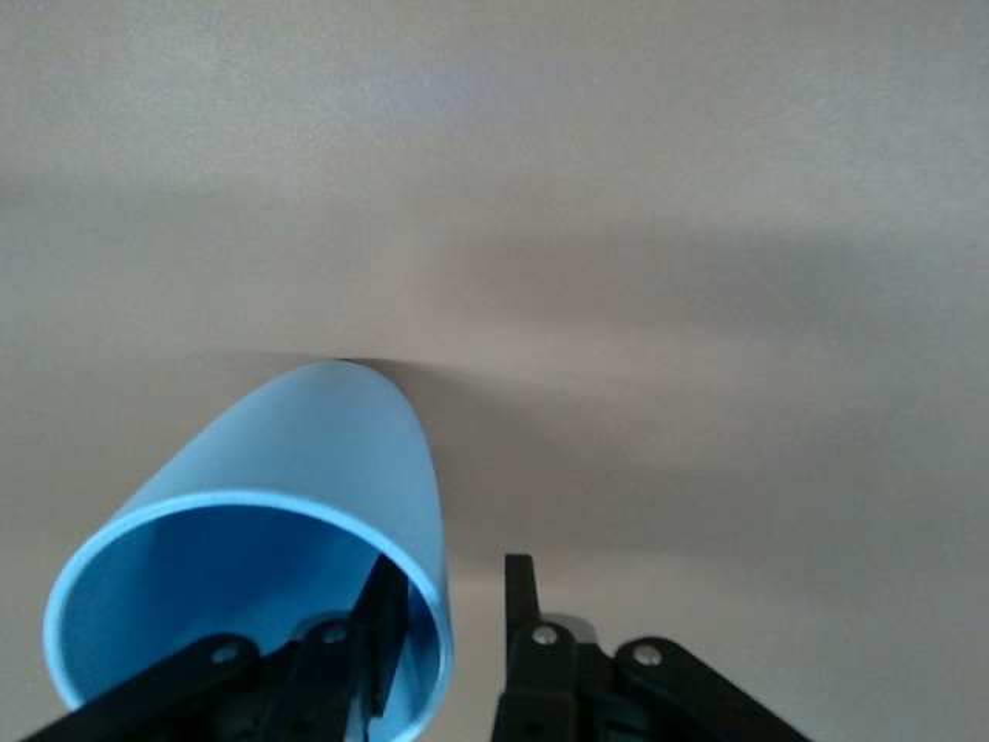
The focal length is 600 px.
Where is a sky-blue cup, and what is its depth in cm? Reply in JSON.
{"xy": [258, 532], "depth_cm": 18.7}
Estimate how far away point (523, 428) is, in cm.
21.5
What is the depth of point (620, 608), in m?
0.238
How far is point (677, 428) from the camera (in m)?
0.214
